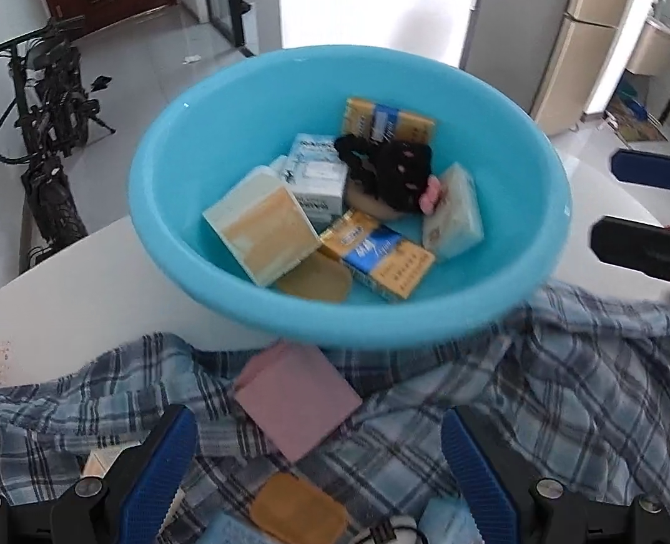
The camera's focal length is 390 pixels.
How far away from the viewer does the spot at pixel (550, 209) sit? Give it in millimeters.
214 mm.

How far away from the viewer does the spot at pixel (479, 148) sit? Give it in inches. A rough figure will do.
12 in.

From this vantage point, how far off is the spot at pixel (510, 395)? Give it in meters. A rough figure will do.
0.25 m.

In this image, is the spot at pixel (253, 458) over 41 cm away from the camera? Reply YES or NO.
NO.

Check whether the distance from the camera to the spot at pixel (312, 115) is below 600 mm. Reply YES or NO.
YES.

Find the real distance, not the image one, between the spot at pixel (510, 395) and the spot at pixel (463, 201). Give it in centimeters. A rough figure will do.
16 cm.

